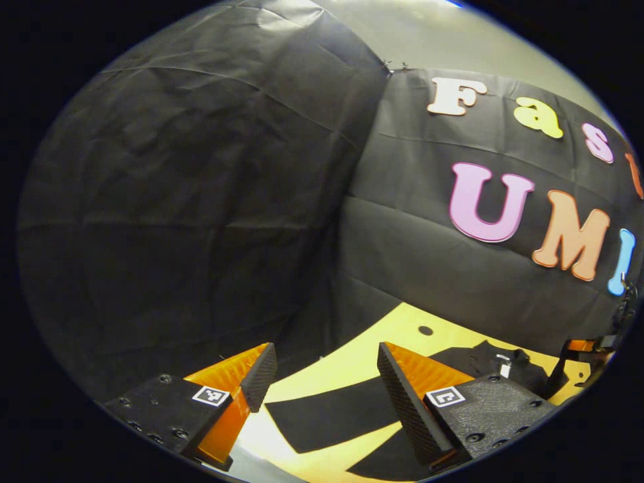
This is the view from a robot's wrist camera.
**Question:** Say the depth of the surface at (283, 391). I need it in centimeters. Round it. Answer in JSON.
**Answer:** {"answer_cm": 26}

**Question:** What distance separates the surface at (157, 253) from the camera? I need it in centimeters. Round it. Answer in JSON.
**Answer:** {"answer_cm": 32}

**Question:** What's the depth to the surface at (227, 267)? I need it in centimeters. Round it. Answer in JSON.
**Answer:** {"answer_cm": 47}

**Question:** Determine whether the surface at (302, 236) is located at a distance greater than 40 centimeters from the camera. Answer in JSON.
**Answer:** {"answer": true}

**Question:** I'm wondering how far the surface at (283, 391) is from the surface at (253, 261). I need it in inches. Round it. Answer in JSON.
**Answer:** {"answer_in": 15}

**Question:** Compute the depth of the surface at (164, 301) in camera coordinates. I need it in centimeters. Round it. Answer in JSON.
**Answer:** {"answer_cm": 35}

